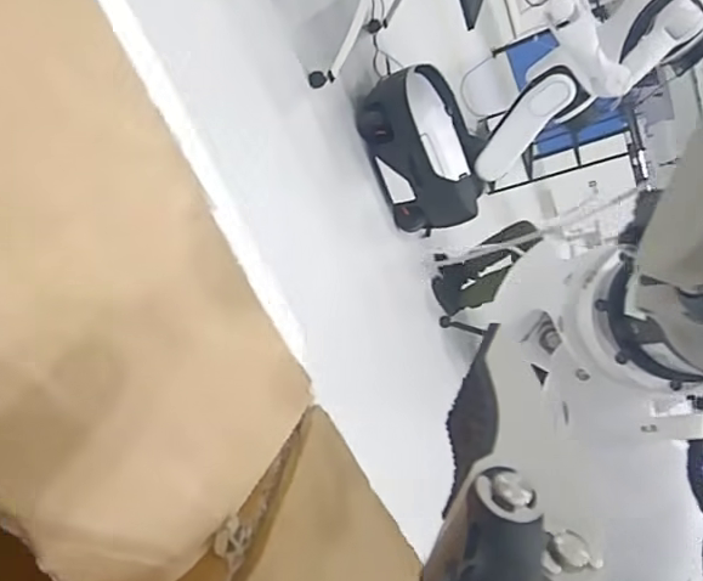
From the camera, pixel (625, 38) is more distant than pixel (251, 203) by 0.492m.
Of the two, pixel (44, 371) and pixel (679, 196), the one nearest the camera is pixel (44, 371).
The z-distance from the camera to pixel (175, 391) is 0.183m.
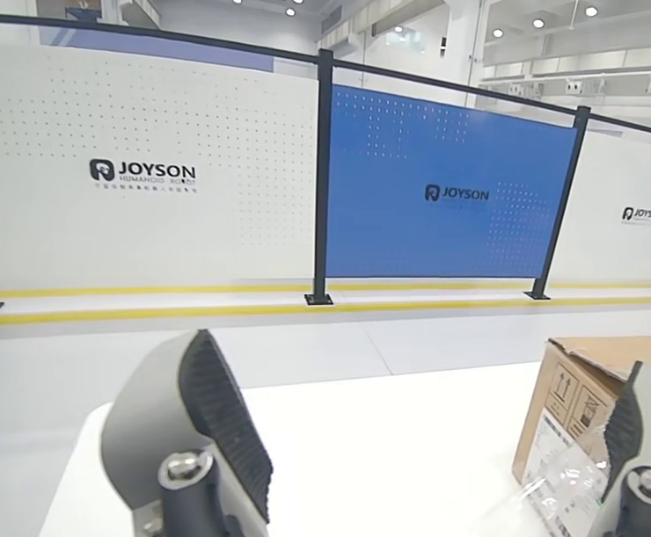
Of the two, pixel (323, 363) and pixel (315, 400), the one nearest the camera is pixel (315, 400).
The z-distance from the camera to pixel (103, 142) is 2.025m.
